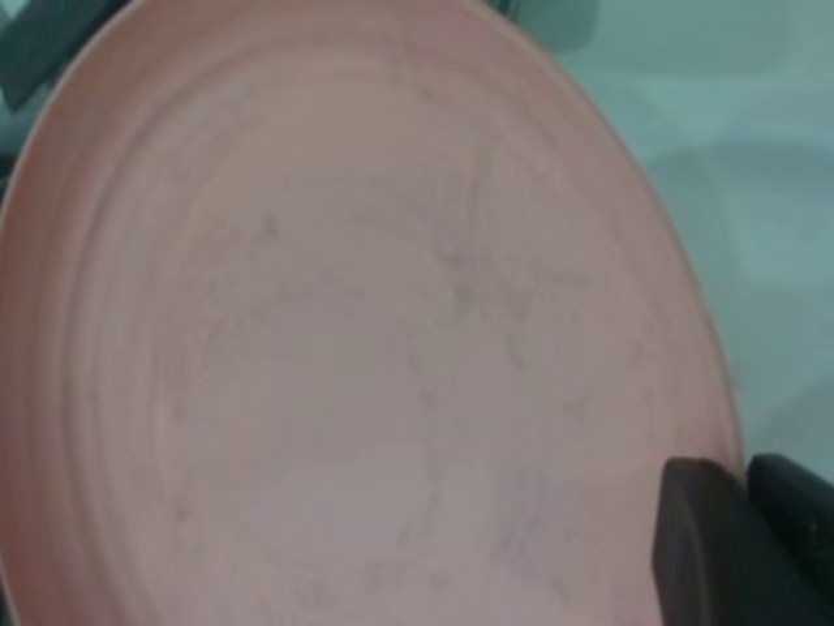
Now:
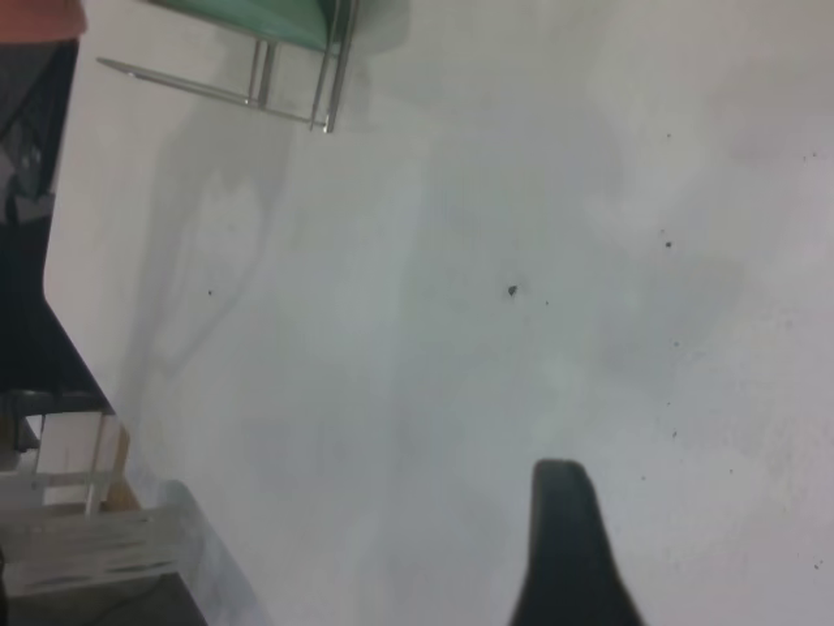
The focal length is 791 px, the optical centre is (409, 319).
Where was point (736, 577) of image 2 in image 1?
out of view
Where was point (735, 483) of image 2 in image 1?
out of view
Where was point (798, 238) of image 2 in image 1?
out of view
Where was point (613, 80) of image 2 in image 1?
out of view
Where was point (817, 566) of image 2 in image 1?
out of view
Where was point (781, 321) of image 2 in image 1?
out of view
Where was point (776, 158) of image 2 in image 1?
out of view
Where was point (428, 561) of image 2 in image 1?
out of view
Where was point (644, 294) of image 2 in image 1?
out of view
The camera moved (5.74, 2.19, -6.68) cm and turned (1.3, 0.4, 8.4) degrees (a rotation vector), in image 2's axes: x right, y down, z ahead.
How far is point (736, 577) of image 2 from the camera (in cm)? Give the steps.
Same point in image 1: out of view, so can't triangulate
Depth: about 23.6 cm
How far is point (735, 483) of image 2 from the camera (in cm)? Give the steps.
Same point in image 1: out of view, so can't triangulate
Depth: about 23.8 cm
